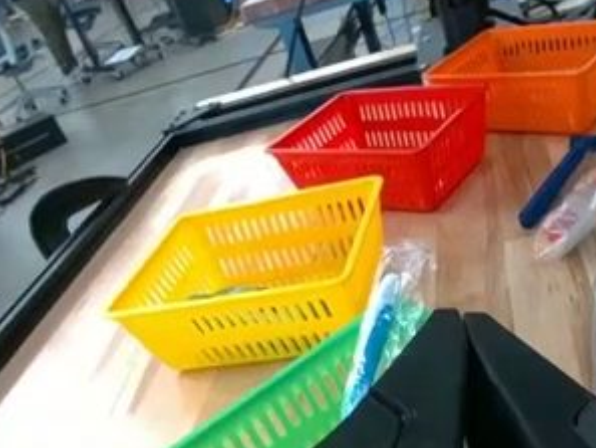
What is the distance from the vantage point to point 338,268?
0.438 m

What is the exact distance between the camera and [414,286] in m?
0.278

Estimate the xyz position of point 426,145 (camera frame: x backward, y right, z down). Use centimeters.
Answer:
(-43.9, 8.9, -5.3)

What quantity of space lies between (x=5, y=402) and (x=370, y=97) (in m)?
0.355

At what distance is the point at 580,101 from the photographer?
462 millimetres

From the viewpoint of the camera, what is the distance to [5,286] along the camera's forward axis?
9.039 ft

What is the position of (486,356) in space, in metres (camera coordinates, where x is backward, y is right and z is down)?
(-0.082, 0.025, 0.017)

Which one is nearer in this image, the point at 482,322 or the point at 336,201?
the point at 482,322

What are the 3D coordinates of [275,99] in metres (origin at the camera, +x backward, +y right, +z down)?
(-0.806, -0.023, -0.150)

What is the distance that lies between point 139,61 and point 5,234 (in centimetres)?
166.7

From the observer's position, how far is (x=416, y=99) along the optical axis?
1.749ft

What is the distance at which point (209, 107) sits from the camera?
2.726ft

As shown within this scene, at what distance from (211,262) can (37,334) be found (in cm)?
15.7

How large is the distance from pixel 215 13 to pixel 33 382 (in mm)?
4205

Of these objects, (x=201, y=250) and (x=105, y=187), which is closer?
(x=201, y=250)

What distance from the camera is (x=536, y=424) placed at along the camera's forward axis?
0.210 feet

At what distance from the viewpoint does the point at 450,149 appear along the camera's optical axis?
46.4 cm

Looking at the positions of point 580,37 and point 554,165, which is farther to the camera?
point 580,37

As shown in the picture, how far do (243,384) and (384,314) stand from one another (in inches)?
5.21

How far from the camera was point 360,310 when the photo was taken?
34.9 centimetres

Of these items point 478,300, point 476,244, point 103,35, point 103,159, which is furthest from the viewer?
point 103,35

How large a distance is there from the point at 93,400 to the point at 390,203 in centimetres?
23.5

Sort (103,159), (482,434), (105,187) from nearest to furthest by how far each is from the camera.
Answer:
(482,434) < (105,187) < (103,159)
